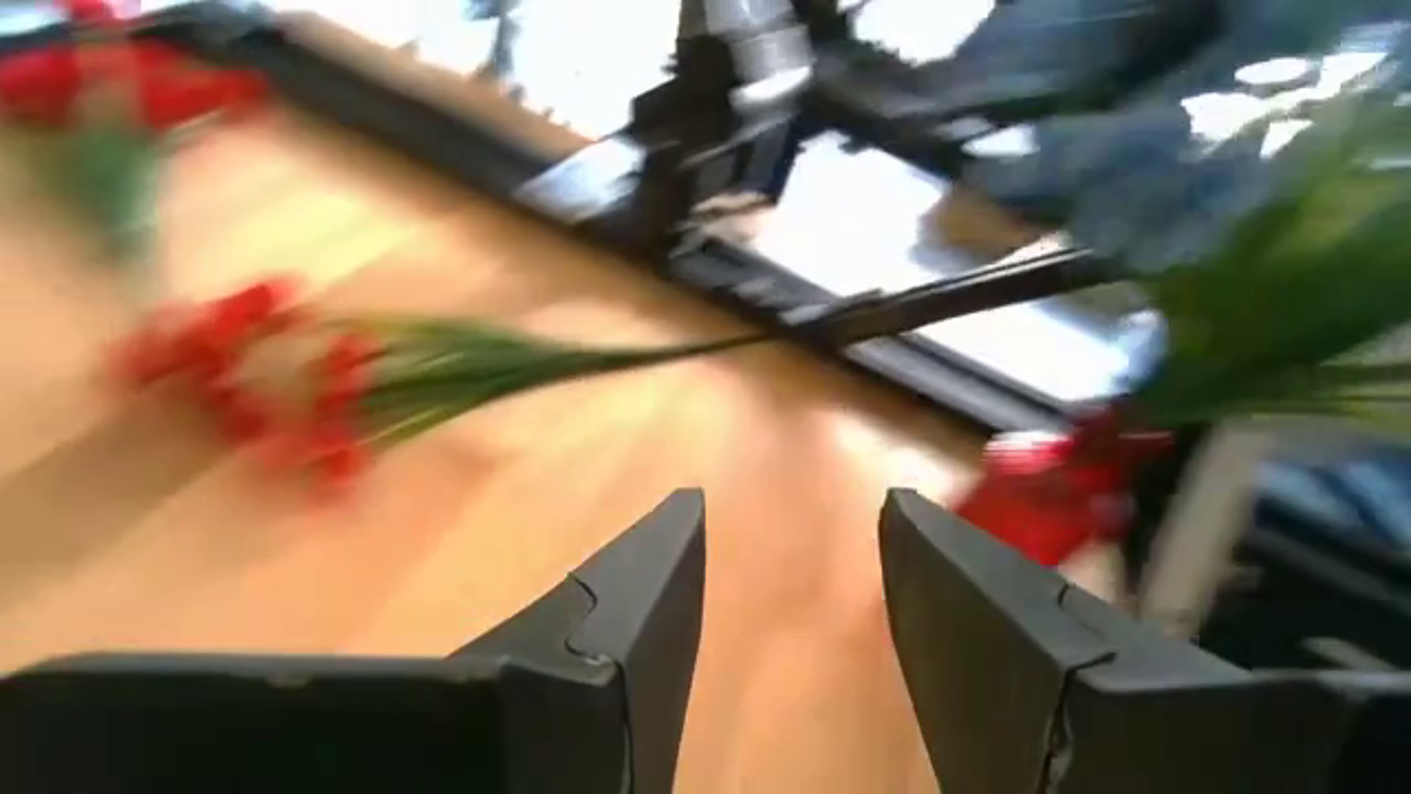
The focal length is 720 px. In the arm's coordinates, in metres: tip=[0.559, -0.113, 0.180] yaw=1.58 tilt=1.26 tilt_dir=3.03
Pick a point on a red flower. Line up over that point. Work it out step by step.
Red flower: pixel (223, 362)
Going straight down, the gripper lands: below the picture
Offset right in the picture ≈ -0.177 m
Offset up in the picture ≈ 0.176 m
Picture right, in the arm's axes = (cos(yaw), sin(yaw)) = (cos(1.58), sin(1.58)) = (-0.009, 1.000)
Picture up, in the arm's axes = (-sin(yaw), cos(yaw)) = (-1.000, -0.009)
Move = offset right × picture right + offset up × picture up = -0.177 × (-0.009, 1.000) + 0.176 × (-1.000, -0.009) = (-0.174, -0.179) m
New position = tip + move = (0.559, -0.113) + (-0.174, -0.179) = (0.385, -0.292) m
Length of the move = √((-0.174)² + (-0.179)²) = 0.250 m
Lined up before the move (within 0.02 m)? 0.250 ≥ 0.02, so no
